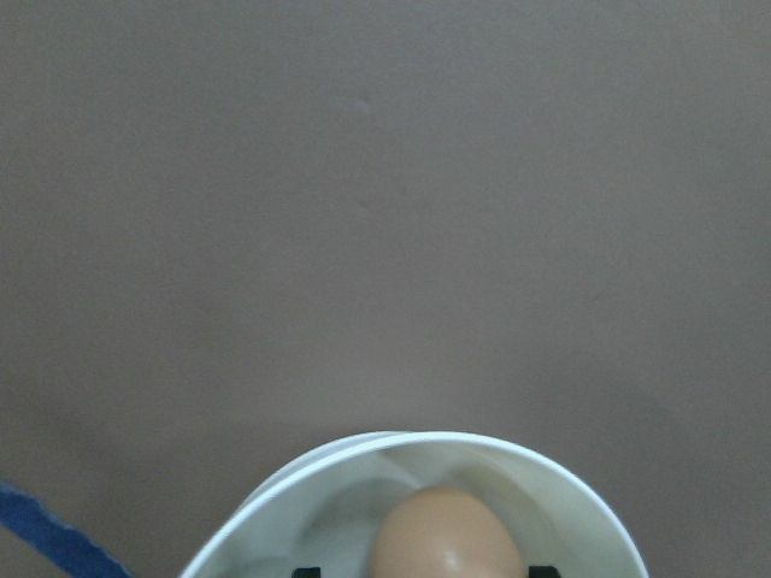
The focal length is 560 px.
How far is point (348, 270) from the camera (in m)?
0.164
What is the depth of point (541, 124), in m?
0.178
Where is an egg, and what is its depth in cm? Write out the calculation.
Location: (437, 535)
Edge pixels: (377, 532), (507, 532)
Span in the image = 507 - 377 = 130 px
Actual span ≈ 3.7 cm
Distance from the camera = focal length × actual span / span in the image = 560 × 3.7 / 130 = 15.9 cm
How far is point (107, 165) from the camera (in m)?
0.148
